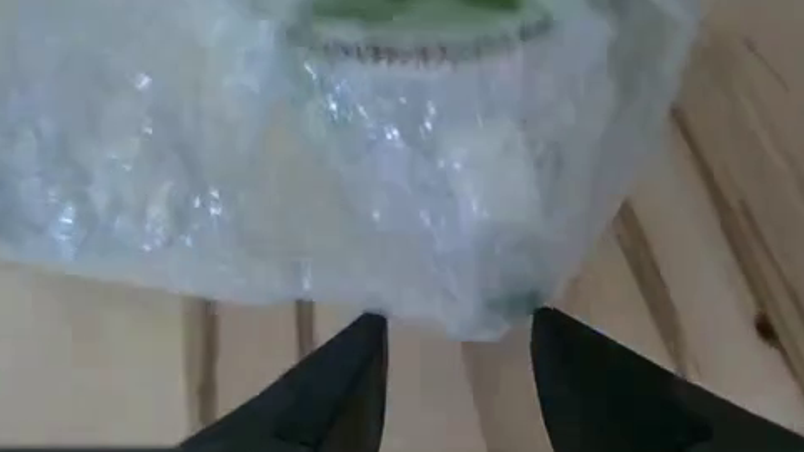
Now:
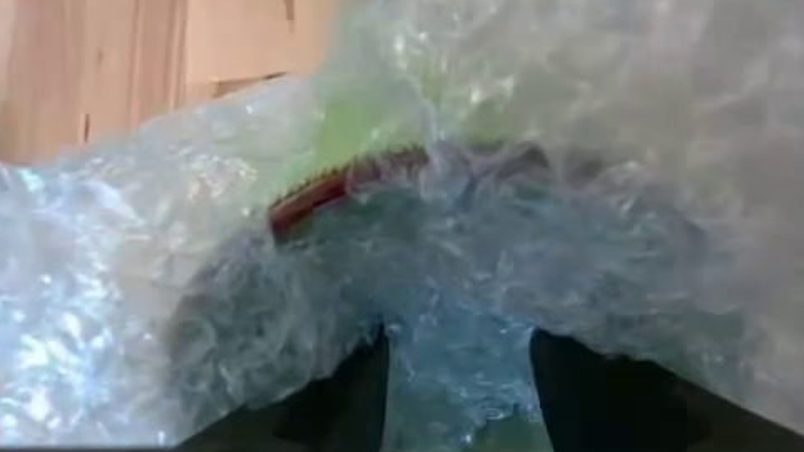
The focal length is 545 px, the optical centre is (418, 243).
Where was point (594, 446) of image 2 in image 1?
on the gripper
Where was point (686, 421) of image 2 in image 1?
on the gripper
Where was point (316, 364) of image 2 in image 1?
on the gripper
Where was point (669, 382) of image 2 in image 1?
on the gripper
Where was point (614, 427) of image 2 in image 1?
on the gripper
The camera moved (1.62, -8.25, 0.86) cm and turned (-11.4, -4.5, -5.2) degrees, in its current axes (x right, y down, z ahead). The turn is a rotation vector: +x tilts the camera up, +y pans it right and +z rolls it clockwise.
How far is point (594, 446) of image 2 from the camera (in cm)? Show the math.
In image 1: it moves with the camera, so can't triangulate
Depth ~ 7.9 cm
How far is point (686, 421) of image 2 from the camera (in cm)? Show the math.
In image 1: it moves with the camera, so can't triangulate
Depth ~ 6.2 cm
